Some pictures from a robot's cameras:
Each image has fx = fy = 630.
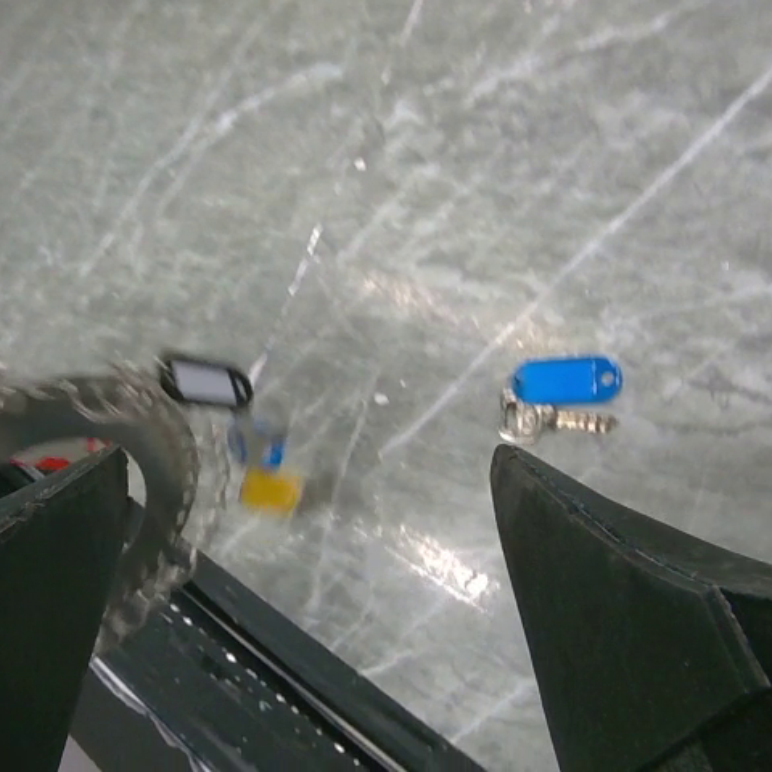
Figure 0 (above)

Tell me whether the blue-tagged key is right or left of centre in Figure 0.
Right
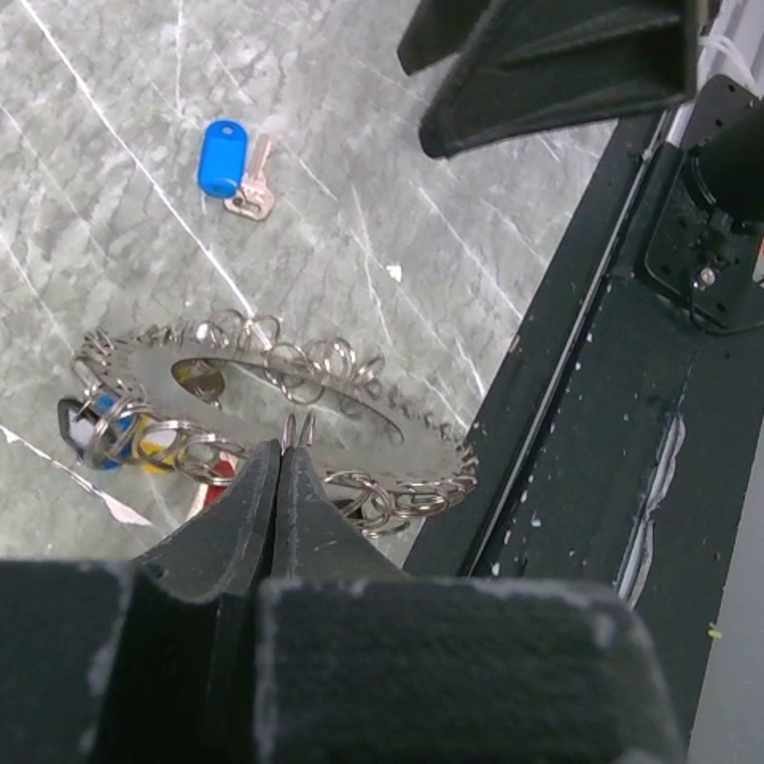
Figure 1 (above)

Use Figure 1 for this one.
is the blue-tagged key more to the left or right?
Left
